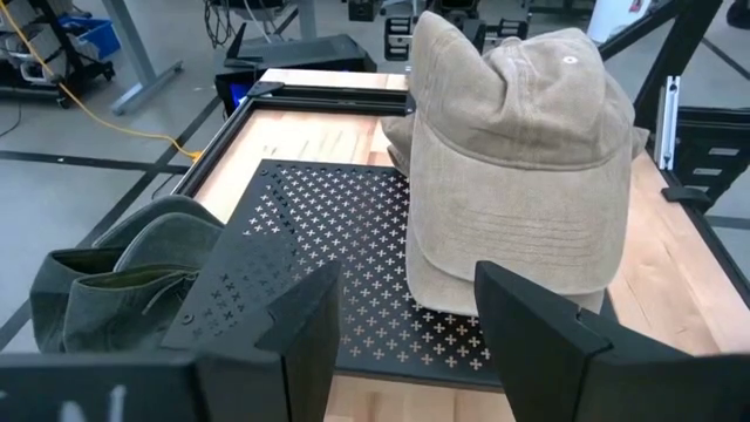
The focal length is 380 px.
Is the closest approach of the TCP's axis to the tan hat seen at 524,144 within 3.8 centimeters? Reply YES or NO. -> NO
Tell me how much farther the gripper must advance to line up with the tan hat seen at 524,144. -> 5.1 inches
